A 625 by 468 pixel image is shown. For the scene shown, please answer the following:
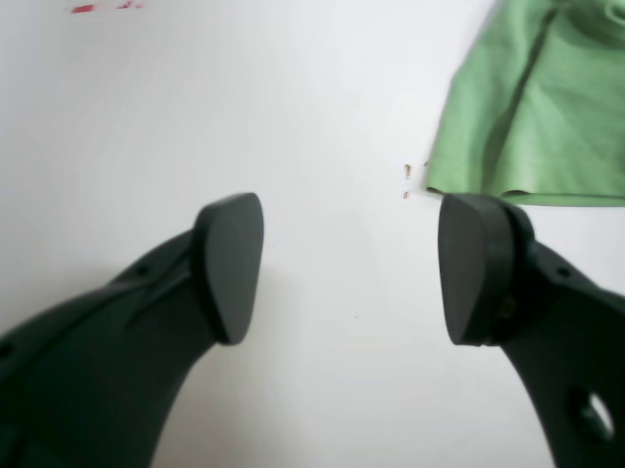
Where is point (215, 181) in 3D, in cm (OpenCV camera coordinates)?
(-6.4, -3.6, 25.1)

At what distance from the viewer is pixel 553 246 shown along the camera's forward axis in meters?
0.172

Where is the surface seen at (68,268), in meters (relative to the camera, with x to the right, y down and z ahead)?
(-0.157, 0.022, 0.252)

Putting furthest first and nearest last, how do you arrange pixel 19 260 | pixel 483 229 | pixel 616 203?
pixel 19 260 → pixel 616 203 → pixel 483 229

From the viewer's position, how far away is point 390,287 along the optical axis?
0.619ft

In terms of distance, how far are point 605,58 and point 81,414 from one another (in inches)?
11.29

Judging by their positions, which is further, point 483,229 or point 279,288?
point 279,288

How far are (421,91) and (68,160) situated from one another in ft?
0.859

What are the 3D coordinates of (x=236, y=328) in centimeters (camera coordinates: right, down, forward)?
(-1.9, 2.5, 9.5)

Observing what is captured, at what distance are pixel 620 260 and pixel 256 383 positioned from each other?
20.1 cm

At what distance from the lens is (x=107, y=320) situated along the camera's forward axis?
0.067 m

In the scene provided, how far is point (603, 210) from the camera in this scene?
0.171 m

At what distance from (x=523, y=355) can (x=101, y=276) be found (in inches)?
9.78

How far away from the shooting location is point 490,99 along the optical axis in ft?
0.681

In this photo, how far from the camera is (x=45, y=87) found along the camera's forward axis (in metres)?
0.324

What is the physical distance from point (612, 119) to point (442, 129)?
96mm

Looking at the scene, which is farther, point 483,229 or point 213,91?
point 213,91

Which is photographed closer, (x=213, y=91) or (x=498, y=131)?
(x=498, y=131)

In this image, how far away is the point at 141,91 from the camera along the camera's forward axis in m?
0.295

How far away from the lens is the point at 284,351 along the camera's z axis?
0.195m

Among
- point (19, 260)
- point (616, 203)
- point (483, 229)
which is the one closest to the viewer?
point (483, 229)

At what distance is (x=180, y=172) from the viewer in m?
0.262

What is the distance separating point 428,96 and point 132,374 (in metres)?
0.221
